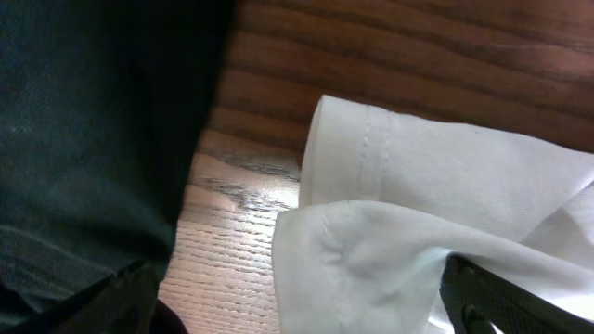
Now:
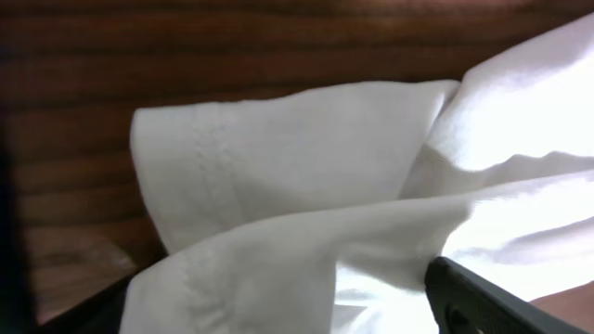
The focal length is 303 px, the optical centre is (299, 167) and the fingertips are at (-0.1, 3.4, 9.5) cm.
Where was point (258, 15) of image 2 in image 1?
[444, 50]
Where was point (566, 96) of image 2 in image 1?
out of view
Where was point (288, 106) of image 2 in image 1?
[445, 131]
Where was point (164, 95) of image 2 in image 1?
[342, 90]
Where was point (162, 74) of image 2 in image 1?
[347, 74]
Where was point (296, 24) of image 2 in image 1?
[474, 67]
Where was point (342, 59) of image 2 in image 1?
[502, 108]
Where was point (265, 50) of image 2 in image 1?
[437, 80]
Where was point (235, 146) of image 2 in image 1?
[395, 147]
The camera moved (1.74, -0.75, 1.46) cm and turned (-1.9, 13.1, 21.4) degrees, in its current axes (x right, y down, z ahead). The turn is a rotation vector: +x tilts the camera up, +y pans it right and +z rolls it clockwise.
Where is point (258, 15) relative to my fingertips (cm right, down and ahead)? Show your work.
In image 1: (444, 50)
Lens distortion: small
With the camera's turn undone = (444, 50) rotated by (1.9, -13.1, -21.4) degrees = (319, 15)
Shift in x = 319 − 258 = 61 px
Pixels from centre = 319 − 299 = 20 px
Depth = (focal length × move right − pixels from centre × move ahead) ÷ shift = (303 × 1.74 − 20 × 1.46) ÷ 61 = (527.22 − 29.2) ÷ 61 = 498.02 ÷ 61 = 8.2 cm
Right of the camera = (x − centre x) × depth ÷ focal length = (258 − 299) × 8.2 ÷ 303 = -1.1 cm
Down from the camera = (y − centre y) × depth ÷ focal length = (15 − 167) × 8.2 ÷ 303 = -4.1 cm
From the fingertips = (right, down, depth) − fingertips = (-1.1, -4.1, 8.2) − (-0.1, 3.4, 9.5) = (-1.0, -7.5, -1.3) cm
Between the fingers? no
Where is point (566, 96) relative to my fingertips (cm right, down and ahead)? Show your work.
In image 1: out of view, so can't triangulate
Depth by eye ≈ 11.0 cm
Right of the camera ≈ 9.9 cm
Down from the camera ≈ -2.6 cm
From the fingertips = (right, down, depth) − fingertips = (9.9, -2.6, 11.0) − (-0.1, 3.4, 9.5) = (10.0, -6.0, 1.5) cm
Between the fingers? no
